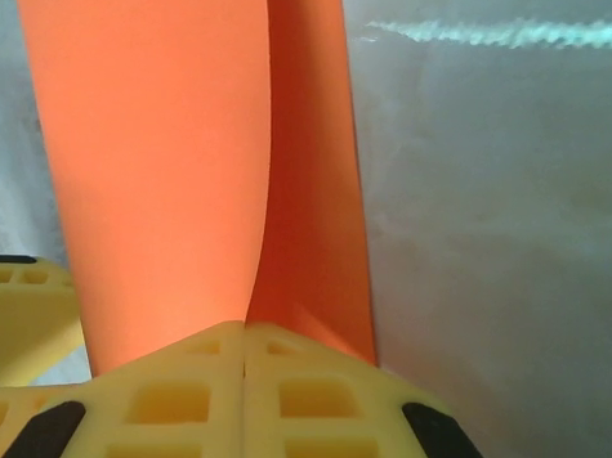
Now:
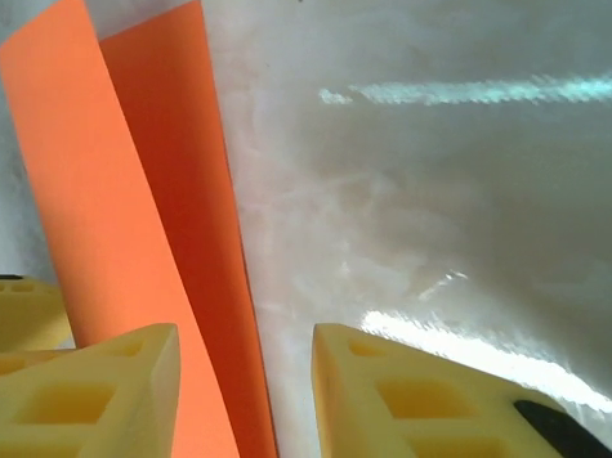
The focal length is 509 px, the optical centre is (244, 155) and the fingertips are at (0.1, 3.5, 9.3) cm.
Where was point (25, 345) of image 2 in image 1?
[32, 362]
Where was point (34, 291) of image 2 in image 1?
[47, 283]
